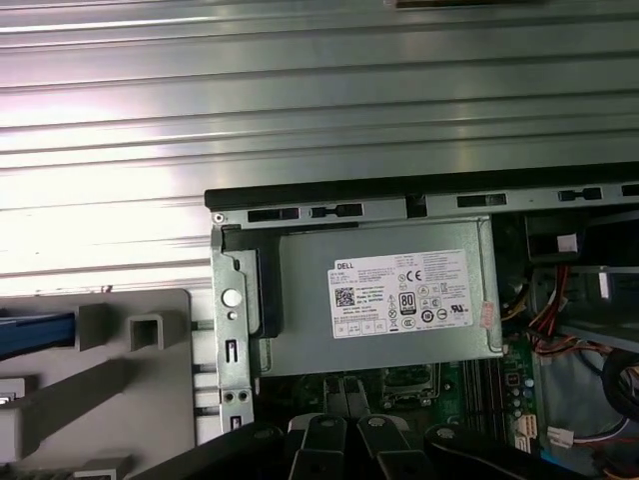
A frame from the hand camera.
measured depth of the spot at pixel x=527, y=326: 328 millimeters
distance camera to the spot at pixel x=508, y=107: 388 millimeters
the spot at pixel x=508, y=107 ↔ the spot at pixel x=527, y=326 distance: 213 millimeters
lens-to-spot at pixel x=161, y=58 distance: 385 millimeters
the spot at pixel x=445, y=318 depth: 217 millimeters
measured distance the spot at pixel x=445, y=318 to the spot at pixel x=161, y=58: 359 millimeters
